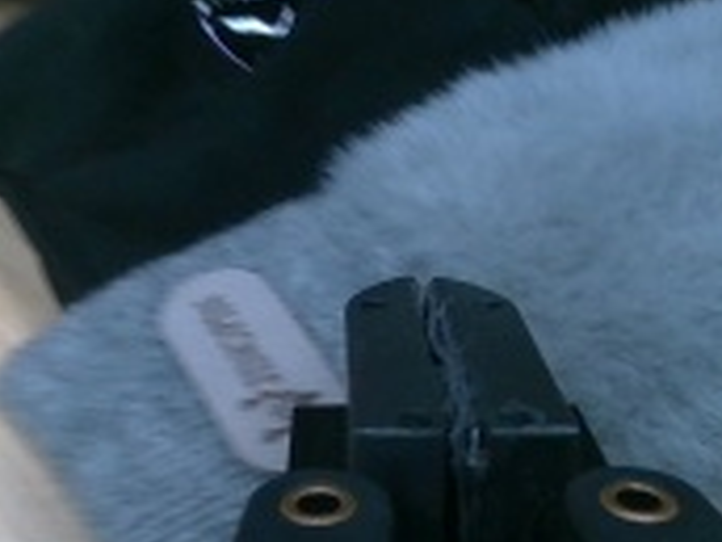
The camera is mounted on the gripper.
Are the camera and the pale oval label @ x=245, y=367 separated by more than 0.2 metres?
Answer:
no
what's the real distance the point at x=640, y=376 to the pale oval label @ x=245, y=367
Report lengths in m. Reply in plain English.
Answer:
Estimated: 0.052 metres.
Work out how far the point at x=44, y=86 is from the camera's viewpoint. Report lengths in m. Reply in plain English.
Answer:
Roughly 0.178 metres from the viewpoint.
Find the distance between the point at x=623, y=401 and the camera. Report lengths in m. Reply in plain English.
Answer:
That's 0.118 metres.
